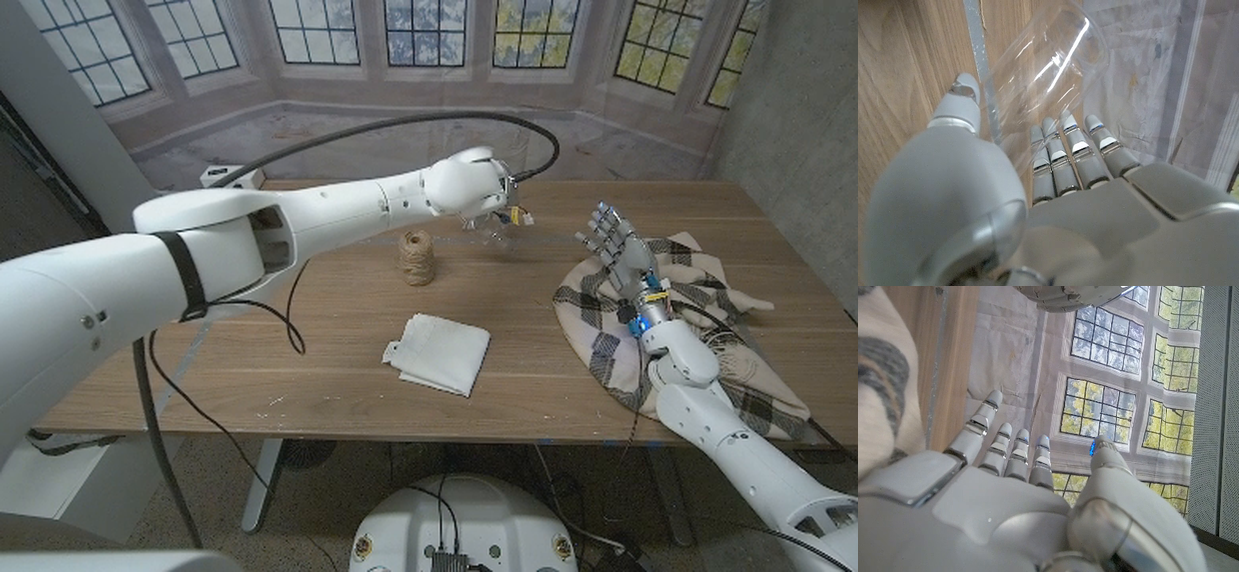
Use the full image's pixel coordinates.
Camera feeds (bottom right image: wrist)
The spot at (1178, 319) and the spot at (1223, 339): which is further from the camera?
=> the spot at (1223, 339)
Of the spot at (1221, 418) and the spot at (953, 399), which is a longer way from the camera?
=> the spot at (1221, 418)
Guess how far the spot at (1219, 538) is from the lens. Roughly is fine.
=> 46 inches
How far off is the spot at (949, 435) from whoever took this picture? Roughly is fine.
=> 14 inches
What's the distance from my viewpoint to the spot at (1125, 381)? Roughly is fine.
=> 25 inches
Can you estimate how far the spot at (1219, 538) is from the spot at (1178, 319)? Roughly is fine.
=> 48 inches
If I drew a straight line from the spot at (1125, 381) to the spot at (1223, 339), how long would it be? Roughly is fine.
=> 41 inches
